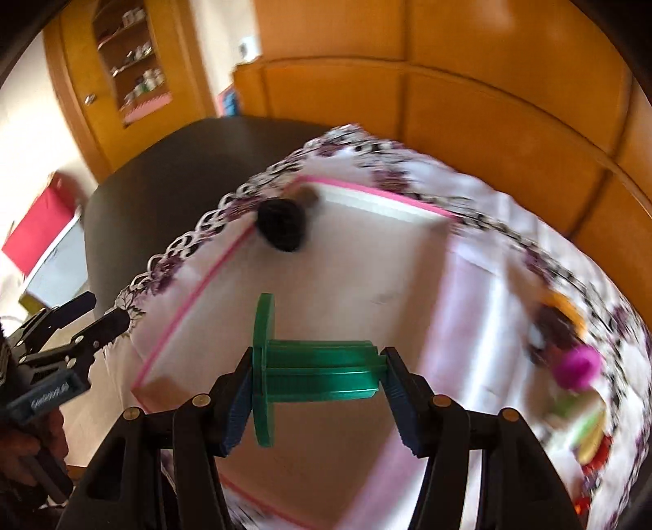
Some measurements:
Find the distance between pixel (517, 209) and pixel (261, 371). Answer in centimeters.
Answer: About 40.9 centimeters.
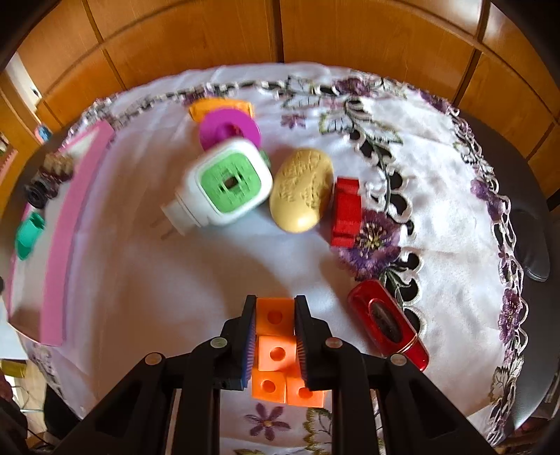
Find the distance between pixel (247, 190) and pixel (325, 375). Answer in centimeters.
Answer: About 11.7 centimeters.
